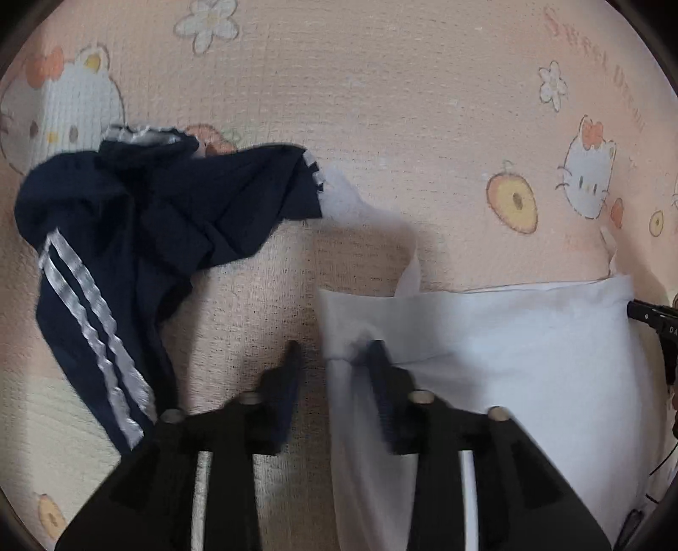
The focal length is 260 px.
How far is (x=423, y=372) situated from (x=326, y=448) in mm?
69

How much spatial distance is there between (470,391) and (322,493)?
10.4cm

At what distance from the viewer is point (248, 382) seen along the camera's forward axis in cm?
13.0

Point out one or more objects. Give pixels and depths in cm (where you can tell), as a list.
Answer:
- smooth white garment (509, 348): 14.1 cm
- pink waffle-textured cartoon-cat blanket (382, 106)

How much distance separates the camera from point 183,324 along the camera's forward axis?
0.133 m

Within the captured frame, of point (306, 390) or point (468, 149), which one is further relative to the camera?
point (468, 149)

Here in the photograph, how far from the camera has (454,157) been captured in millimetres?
172

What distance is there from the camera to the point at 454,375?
0.442 ft

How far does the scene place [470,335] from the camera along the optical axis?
14.1cm

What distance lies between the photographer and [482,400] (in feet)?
0.424

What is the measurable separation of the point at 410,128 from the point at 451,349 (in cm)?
16.0

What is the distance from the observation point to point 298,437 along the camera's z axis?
0.121 meters

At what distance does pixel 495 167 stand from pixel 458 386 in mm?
177

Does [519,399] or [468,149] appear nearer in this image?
[519,399]

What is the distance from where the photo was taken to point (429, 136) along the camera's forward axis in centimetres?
16.9

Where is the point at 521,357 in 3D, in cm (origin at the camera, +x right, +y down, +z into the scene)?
(13.0, 5.3, 14.0)

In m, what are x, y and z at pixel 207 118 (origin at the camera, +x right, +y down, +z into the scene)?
(-0.097, -0.124, 0.153)
